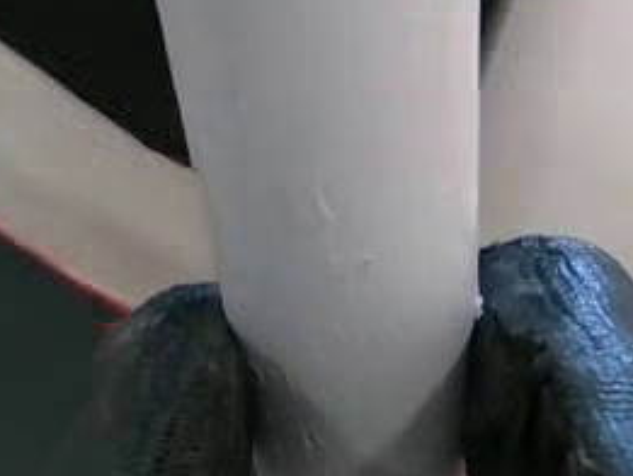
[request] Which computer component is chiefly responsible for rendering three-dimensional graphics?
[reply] The graphics processing unit (GPU)
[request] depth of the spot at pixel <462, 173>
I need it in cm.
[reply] 7.7
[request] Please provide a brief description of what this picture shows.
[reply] The picture is a close-up of a smooth, whitish-grey object positioned between two dark, bluish-black gripper fingertips, with beige and dark areas behind it.
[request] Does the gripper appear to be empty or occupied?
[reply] The gripper appears to be occupied, with an object between its fingertips.
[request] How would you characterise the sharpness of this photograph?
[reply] Soft and somewhat blurry
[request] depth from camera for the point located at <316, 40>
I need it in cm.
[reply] 6.6
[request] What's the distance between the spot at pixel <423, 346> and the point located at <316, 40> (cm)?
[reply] 2.9
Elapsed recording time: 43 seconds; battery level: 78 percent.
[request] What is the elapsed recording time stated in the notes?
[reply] The stated elapsed recording time is 43 seconds.
